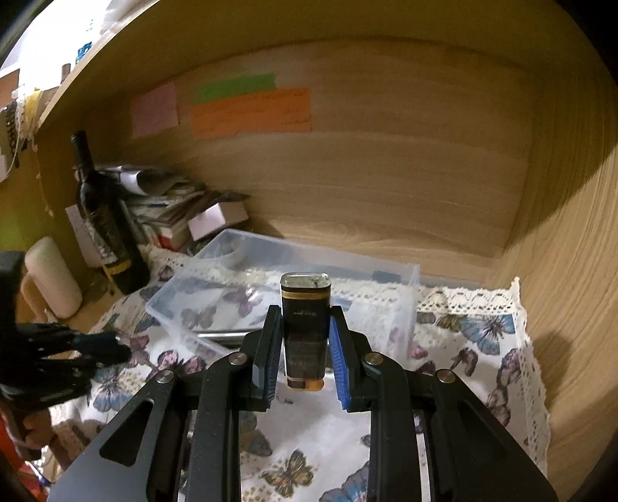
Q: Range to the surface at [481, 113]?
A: approximately 7.6 in
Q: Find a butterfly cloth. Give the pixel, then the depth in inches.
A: [464, 348], 8.7 in
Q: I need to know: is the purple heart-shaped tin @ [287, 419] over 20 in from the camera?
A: I can't spot any purple heart-shaped tin.
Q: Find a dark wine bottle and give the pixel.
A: [104, 216]
